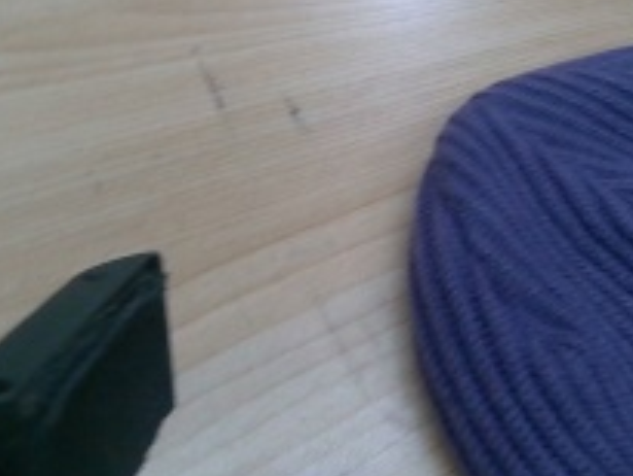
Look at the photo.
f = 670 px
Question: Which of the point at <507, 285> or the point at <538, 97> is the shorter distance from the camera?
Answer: point at <507, 285>

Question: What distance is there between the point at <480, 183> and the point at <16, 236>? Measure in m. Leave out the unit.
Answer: 0.125

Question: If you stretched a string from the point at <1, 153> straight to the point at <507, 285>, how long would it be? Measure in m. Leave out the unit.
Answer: 0.148

